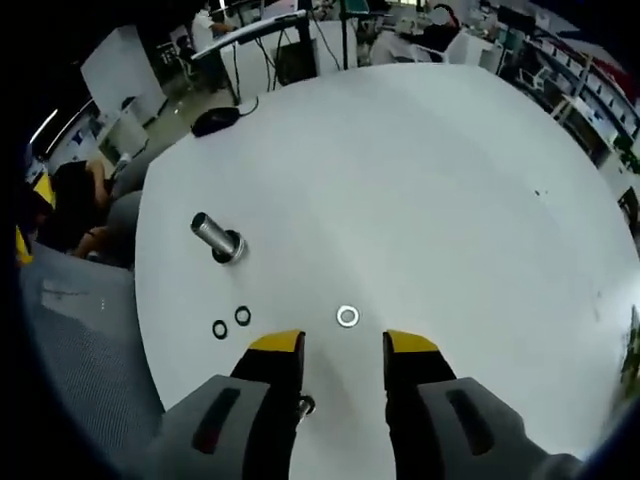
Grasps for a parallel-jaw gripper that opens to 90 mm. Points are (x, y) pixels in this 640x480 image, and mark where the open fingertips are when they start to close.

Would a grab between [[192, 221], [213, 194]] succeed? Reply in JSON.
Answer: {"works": false, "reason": "misses"}

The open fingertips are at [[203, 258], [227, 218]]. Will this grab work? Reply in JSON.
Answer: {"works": true}

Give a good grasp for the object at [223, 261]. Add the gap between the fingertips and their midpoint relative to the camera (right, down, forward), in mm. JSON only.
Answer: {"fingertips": [[203, 256], [231, 221]], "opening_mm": 42, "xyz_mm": [-107, -1, 171]}

